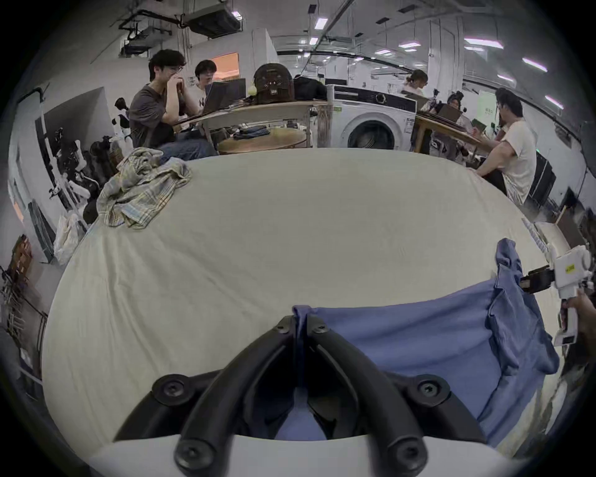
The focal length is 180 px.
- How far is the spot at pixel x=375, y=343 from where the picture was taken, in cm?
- 14.1cm
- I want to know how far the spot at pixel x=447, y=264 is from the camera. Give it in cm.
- 23.9cm
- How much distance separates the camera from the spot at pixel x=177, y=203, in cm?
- 38.4cm
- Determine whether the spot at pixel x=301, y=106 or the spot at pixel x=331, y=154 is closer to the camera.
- The spot at pixel x=331, y=154
